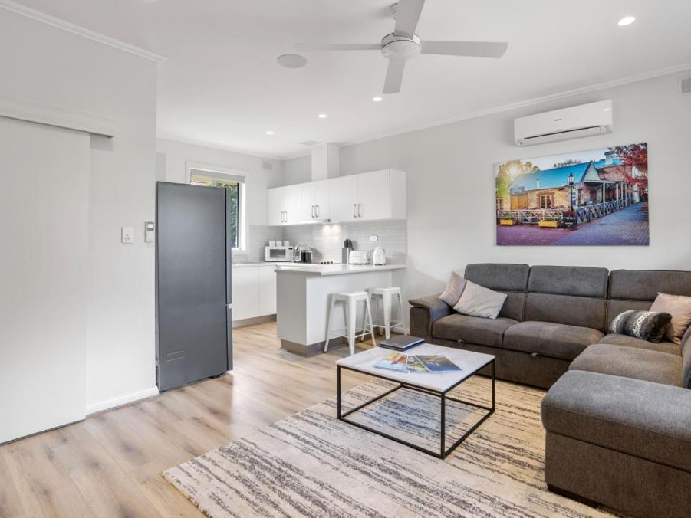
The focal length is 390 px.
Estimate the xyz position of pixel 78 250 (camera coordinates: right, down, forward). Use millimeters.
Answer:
(-1797, -54, 2692)

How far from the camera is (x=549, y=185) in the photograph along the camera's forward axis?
3.84 m

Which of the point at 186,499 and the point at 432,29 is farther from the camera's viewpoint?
the point at 432,29

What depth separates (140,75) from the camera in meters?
3.04

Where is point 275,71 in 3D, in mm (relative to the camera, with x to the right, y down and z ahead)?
(-591, -1605, 3349)

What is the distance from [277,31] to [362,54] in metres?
0.67

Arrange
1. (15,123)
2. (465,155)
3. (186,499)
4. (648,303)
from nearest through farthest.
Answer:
(186,499) → (15,123) → (648,303) → (465,155)

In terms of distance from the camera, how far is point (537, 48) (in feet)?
9.48

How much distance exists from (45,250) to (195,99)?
2.16 meters

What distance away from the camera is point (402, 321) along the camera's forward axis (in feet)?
16.5

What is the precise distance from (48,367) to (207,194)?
170 centimetres

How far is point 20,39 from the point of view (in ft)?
8.24

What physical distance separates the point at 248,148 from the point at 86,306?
3.87m

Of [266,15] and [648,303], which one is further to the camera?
[648,303]

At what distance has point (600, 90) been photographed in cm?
354

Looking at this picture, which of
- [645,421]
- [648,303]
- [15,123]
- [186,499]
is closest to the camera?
[645,421]

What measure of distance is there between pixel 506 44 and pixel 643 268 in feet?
8.05

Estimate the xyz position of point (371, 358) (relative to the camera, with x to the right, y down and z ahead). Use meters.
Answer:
(0.18, 0.68, 2.67)

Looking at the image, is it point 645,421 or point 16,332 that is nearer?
point 645,421

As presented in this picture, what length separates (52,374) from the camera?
2589mm

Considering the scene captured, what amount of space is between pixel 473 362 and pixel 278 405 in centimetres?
147

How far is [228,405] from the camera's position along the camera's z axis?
2952 mm

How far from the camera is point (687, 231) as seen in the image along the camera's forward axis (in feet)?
10.4
